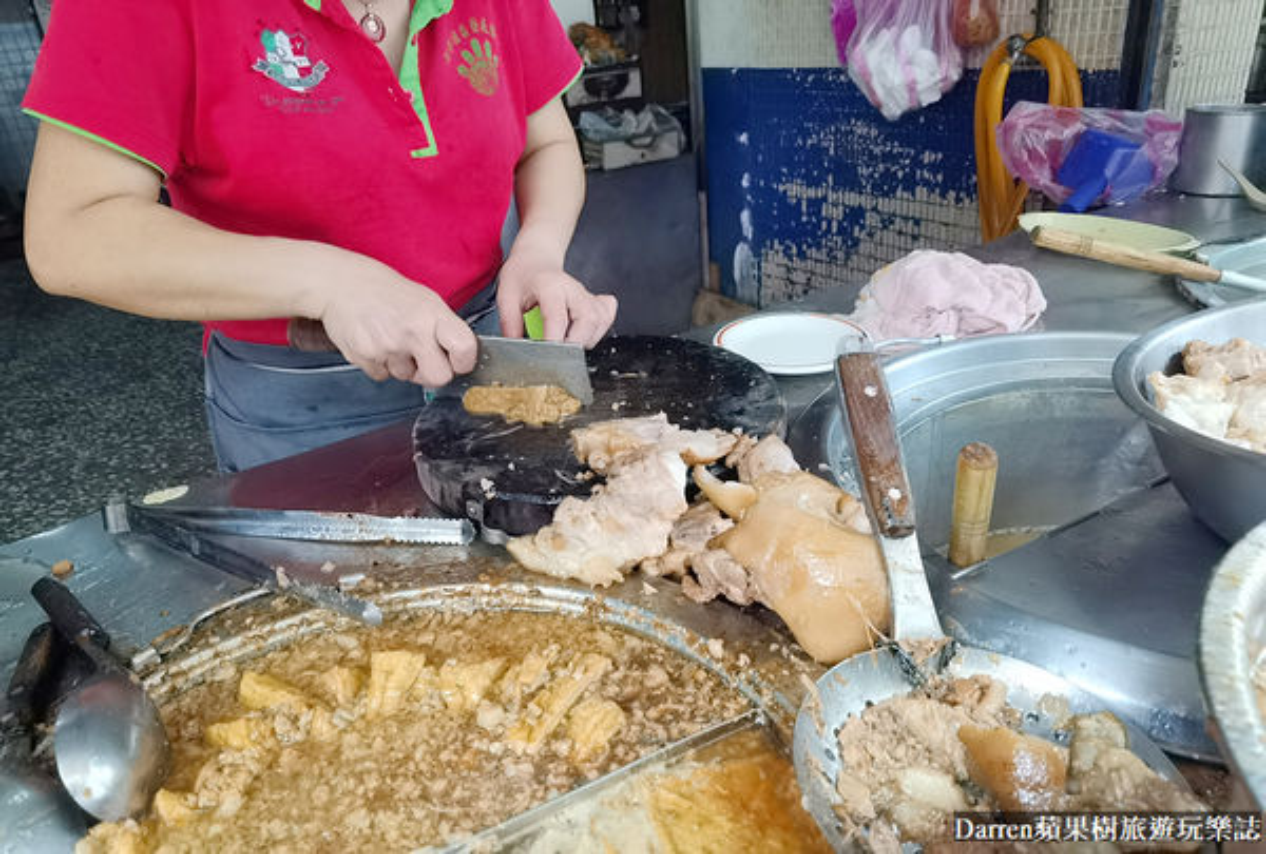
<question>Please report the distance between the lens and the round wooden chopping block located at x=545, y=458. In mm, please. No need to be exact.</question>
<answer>977</answer>
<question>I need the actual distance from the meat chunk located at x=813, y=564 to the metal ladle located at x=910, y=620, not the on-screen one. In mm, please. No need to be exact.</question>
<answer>84</answer>
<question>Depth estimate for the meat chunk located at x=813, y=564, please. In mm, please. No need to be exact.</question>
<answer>792</answer>
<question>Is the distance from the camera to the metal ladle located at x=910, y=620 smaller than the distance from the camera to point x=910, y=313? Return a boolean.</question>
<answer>true</answer>
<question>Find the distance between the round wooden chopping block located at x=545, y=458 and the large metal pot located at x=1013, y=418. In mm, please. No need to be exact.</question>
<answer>525</answer>
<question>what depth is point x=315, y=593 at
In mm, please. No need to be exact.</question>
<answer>882</answer>
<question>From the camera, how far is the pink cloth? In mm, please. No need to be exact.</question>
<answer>1241</answer>
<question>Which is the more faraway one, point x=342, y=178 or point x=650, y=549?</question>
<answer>point x=342, y=178</answer>
